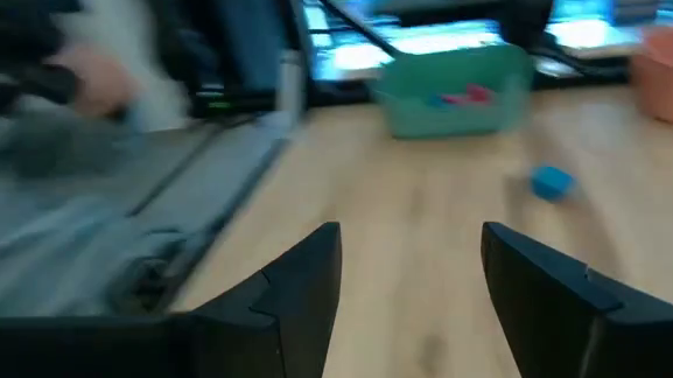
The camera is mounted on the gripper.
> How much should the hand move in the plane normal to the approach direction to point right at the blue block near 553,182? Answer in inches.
right by 6.4, down by 3.5
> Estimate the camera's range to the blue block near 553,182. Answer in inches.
15.0
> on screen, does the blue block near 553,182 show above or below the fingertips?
above
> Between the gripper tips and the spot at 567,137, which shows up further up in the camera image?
the spot at 567,137
